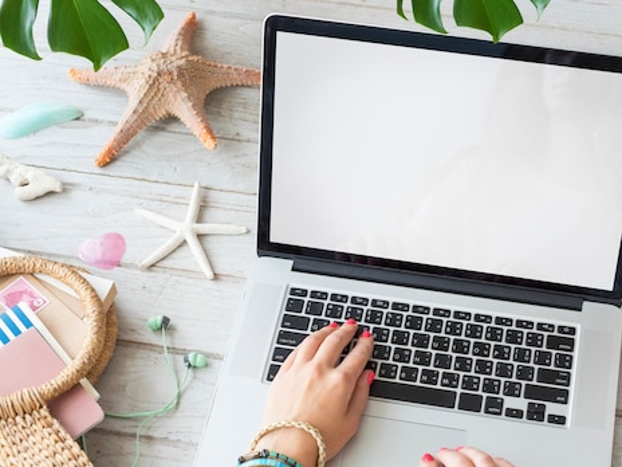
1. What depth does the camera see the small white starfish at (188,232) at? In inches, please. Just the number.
53
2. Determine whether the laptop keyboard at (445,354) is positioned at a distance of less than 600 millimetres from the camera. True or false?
false
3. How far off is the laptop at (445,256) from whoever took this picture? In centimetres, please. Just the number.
127
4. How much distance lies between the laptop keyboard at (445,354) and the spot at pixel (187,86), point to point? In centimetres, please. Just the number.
40
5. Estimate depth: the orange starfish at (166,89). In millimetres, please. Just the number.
1394
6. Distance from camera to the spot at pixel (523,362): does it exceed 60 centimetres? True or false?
true
